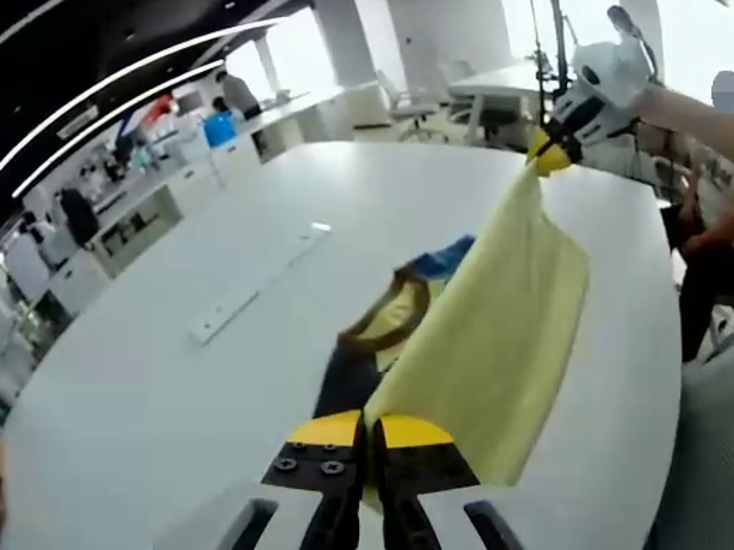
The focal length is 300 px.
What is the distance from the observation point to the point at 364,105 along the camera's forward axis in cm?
310.0

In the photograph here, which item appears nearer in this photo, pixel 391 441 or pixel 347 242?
pixel 391 441

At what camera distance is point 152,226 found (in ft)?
11.094

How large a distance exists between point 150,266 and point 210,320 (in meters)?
0.413

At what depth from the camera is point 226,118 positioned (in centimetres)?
209.0

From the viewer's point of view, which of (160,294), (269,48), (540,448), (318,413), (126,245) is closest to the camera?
(540,448)

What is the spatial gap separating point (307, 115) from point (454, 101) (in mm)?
1435

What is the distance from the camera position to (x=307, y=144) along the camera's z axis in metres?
1.070

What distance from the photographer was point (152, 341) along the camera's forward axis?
419 millimetres

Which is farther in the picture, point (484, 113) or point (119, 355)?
point (484, 113)

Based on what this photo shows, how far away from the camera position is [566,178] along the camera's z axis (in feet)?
1.649

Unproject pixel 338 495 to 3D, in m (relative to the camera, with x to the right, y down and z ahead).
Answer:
(-0.007, 0.054, 0.059)

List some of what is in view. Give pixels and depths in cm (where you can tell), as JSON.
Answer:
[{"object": "white table", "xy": [157, 378], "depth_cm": 35.3}, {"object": "yellow garment", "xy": [502, 337]}]

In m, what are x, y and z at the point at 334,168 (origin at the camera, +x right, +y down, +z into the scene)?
(-0.088, -0.288, 0.778)

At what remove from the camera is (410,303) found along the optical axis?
0.351 m

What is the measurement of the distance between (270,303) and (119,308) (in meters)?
0.474

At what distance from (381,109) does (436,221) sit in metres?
3.280

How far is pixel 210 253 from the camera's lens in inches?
23.33
